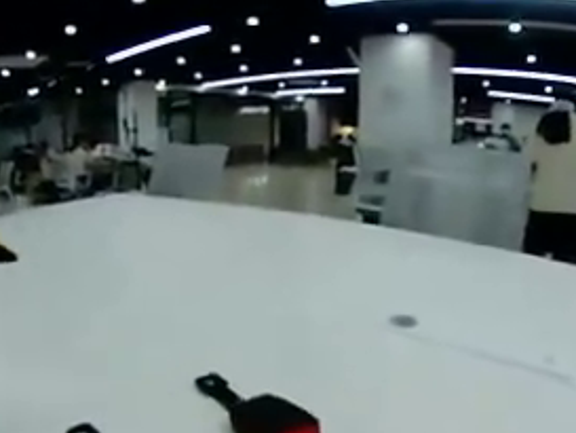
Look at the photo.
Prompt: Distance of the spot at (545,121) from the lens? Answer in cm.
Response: 238.4 cm

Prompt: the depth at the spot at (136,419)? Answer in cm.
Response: 36.3 cm

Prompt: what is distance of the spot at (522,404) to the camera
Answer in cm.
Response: 38.8 cm

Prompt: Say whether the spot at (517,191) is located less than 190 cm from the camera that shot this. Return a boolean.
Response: True

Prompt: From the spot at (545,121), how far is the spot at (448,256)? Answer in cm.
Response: 201.2 cm

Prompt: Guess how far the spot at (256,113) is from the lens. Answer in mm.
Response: 6130 mm

